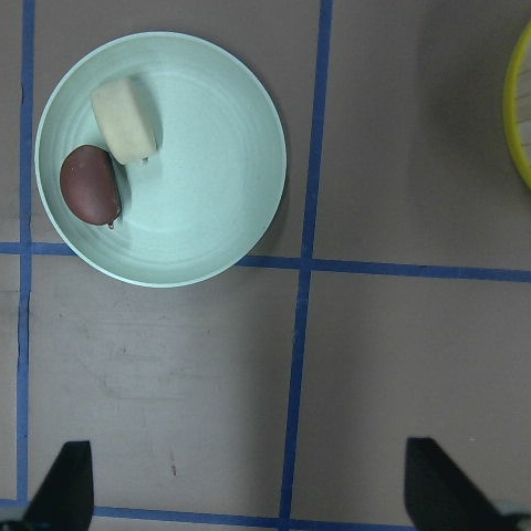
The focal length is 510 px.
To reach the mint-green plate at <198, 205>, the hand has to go left.
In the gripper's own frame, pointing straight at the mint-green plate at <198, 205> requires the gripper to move up.
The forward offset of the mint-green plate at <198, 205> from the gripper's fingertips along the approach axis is 281 millimeters.
